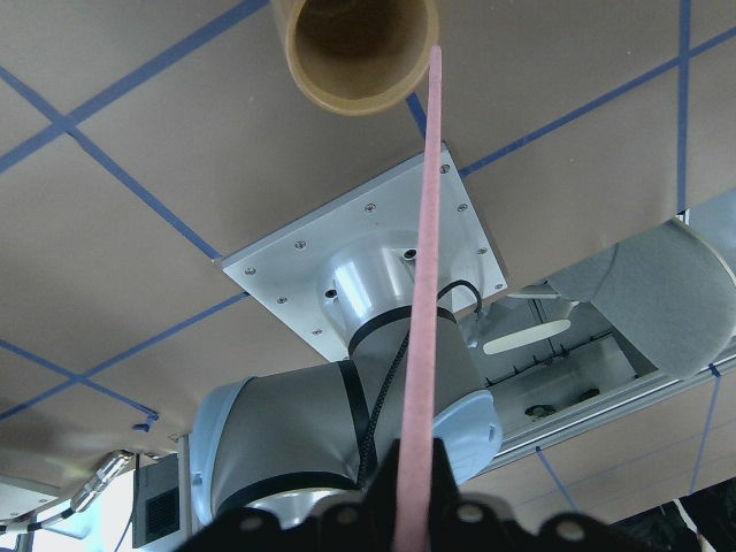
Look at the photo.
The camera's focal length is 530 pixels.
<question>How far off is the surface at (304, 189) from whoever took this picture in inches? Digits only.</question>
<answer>19.8</answer>
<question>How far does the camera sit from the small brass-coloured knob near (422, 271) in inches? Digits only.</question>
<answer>No small brass-coloured knob in this image</answer>
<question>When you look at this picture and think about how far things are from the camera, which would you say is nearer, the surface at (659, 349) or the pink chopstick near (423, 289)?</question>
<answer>pink chopstick near (423, 289)</answer>
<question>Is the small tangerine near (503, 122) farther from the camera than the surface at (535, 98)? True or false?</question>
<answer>Not in this picture</answer>
